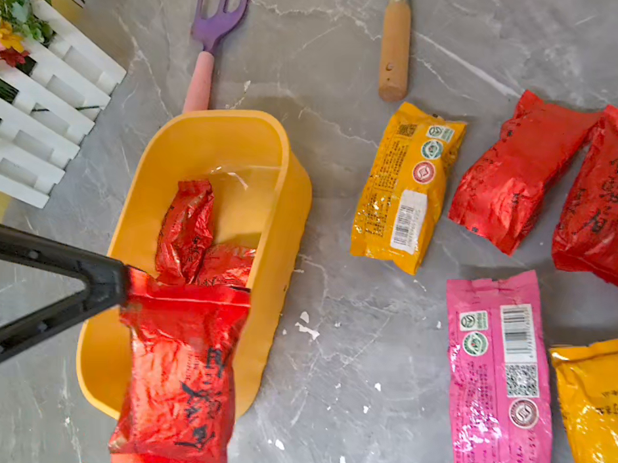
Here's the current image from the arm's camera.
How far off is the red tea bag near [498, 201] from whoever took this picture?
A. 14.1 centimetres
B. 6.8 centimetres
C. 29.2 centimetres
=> C
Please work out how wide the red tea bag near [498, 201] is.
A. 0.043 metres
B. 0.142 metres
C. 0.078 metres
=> A
